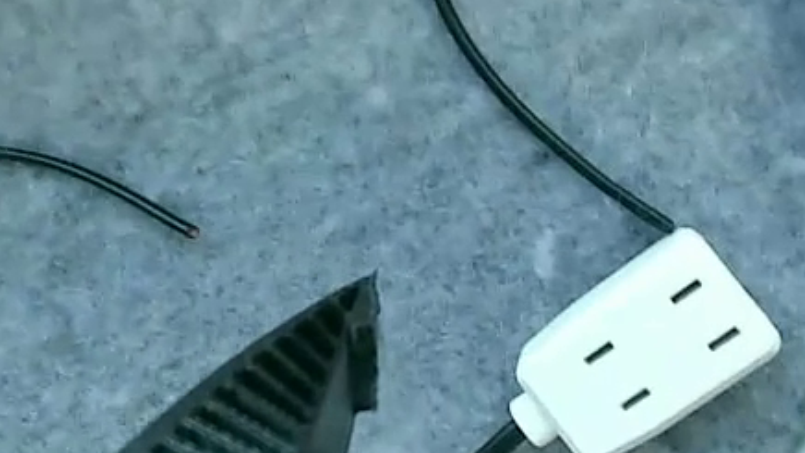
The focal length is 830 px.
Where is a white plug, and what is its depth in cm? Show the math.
Pixel: (669, 331)
Edges: (525, 435), (738, 283)
Apparent size = sqrt((738 - 525)^2 + (435 - 283)^2) = 262 px
True size: about 5.5 cm
Distance = focal length * true size / apparent size = 830 * 5.5 / 262 = 17.4 cm
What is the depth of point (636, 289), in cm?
16.7
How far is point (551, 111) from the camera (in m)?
0.190
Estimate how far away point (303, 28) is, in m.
0.201
